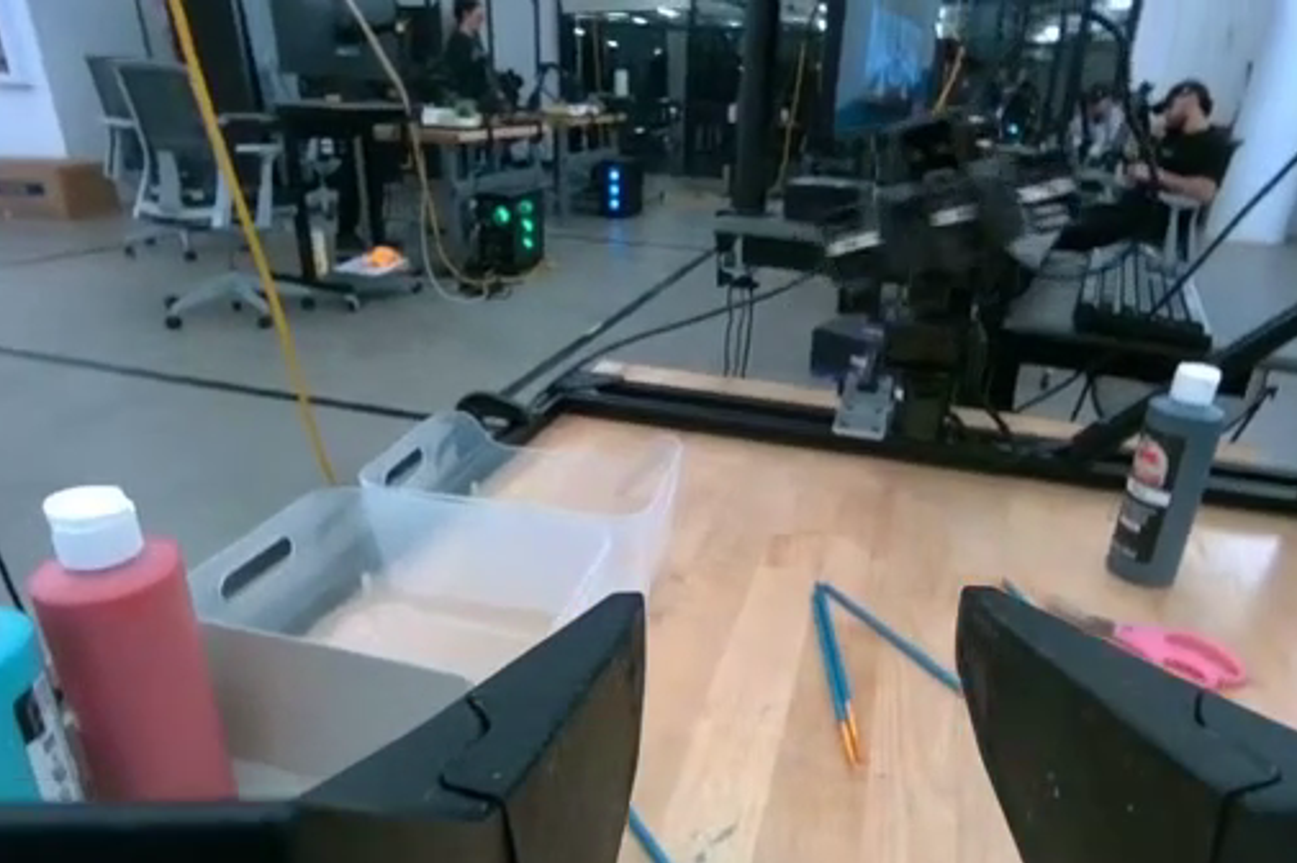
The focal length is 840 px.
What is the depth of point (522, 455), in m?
0.77
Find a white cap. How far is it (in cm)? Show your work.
Pixel: (98, 540)
Opposite edges: (85, 487), (103, 568)
Size in pixels = sqrt((103 - 85)^2 + (568 - 487)^2) = 83 px
Actual size: about 3.2 cm
Depth = focal length * actual size / size in pixels = 840 * 3.2 / 83 = 32.4 cm
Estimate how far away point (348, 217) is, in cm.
462.6
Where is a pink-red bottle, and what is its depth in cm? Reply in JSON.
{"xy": [109, 592], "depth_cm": 31.1}
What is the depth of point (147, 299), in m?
4.25
